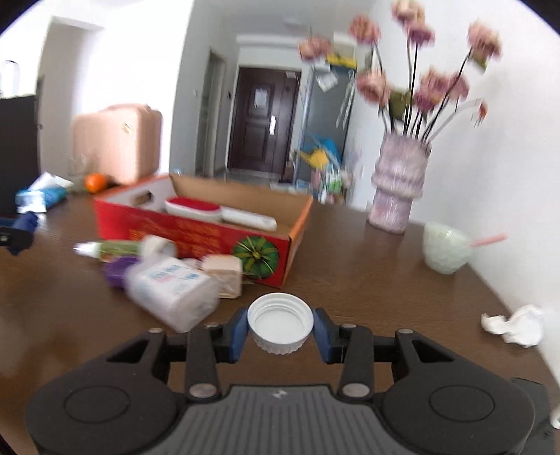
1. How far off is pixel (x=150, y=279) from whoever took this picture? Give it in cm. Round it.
23
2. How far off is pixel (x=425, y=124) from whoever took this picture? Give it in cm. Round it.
47
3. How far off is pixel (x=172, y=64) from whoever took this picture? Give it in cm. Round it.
214
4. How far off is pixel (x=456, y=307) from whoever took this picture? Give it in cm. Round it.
33
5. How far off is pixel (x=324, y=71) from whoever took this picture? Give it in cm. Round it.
248
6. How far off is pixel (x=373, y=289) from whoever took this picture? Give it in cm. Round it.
35
